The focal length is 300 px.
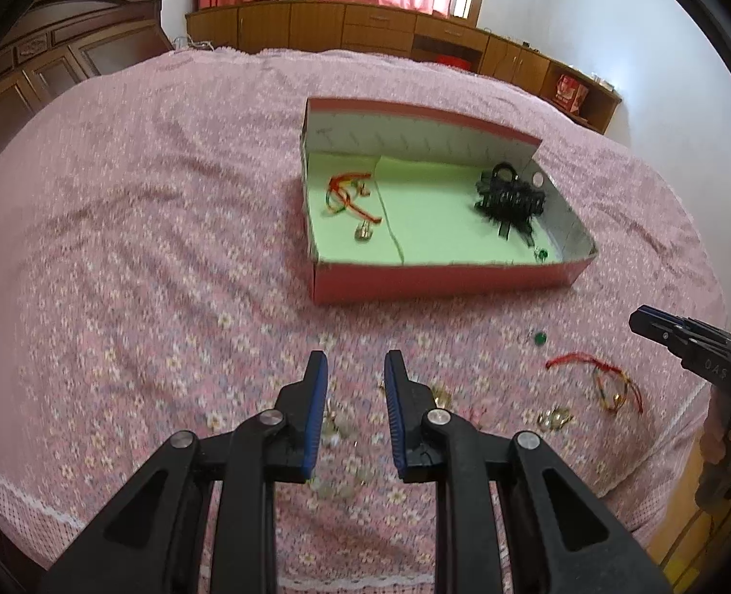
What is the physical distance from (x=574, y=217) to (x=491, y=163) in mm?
117

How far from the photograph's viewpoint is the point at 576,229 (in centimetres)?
25.9

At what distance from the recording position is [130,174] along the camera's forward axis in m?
0.254

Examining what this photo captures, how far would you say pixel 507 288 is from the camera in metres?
0.229

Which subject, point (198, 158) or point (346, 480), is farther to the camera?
point (198, 158)

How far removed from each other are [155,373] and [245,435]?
0.132 m

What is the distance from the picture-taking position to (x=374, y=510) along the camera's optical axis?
139 mm

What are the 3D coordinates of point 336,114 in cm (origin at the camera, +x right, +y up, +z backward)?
(-2.5, 16.6, -23.2)

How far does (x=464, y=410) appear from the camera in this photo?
7.07 inches

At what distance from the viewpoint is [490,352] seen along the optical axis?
0.202 meters

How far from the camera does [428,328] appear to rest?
0.685 ft

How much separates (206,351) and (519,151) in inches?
14.72

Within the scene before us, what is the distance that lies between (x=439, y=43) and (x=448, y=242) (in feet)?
7.888

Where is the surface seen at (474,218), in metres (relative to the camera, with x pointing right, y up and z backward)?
(0.112, 0.080, -0.283)

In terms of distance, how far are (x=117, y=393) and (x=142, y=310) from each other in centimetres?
6.5

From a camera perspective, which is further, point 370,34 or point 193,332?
point 370,34

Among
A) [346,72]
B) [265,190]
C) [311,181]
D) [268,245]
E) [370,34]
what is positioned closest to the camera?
[268,245]

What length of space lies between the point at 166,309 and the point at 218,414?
0.087 m

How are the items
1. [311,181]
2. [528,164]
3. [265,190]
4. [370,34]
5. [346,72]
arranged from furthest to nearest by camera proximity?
[370,34], [346,72], [528,164], [311,181], [265,190]

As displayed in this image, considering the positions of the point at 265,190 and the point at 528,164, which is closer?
the point at 265,190

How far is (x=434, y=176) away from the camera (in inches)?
11.78

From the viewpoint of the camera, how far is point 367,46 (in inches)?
61.23

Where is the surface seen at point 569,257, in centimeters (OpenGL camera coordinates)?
(22.6, 4.1, -27.0)
